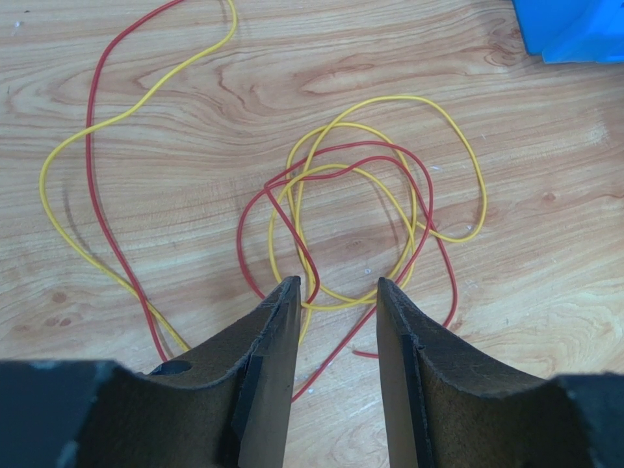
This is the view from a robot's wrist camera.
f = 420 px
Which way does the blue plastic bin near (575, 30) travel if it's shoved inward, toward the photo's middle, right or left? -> Left.
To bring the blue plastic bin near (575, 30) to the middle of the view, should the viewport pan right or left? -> Right.
